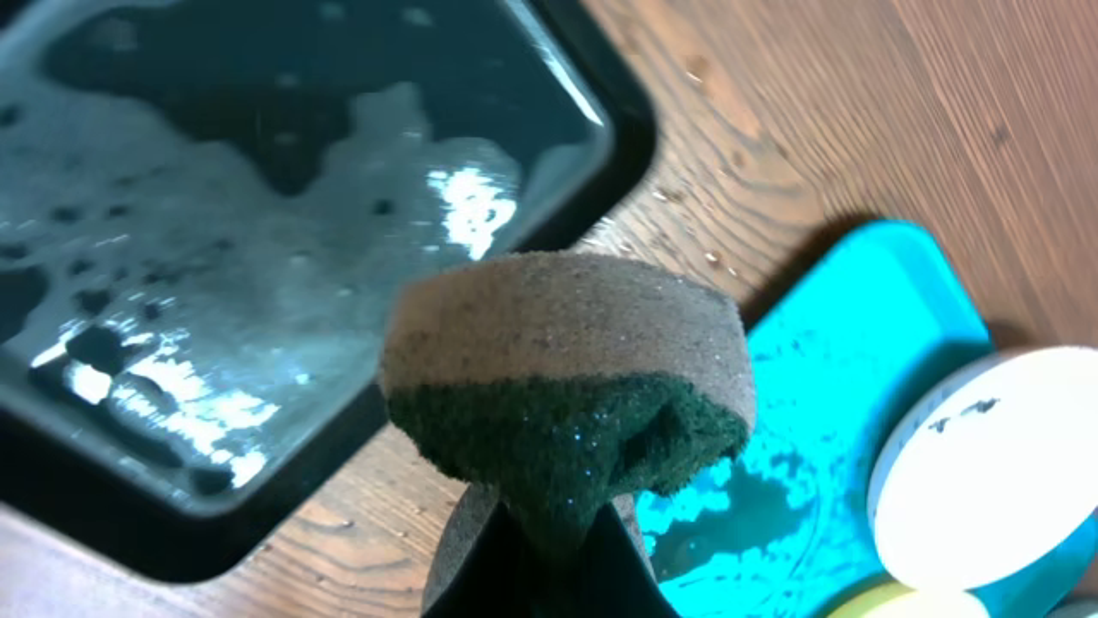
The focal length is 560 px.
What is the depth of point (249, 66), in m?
0.204
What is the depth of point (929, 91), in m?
0.291
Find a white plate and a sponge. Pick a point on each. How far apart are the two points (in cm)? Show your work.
White plate: pixel (982, 483), depth: about 38.1 cm
Sponge: pixel (570, 387), depth: about 7.5 cm
Gap in the image plane: about 31.5 cm
Depth gap = 38.1 - 7.5 = 30.6 cm
Total distance = sqrt(gap in the image plane^2 + depth gap^2) = sqrt(31.5^2 + 30.6^2) = 43.9 cm
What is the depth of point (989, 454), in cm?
37.3
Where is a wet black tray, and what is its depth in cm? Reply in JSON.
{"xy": [271, 155], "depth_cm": 21.4}
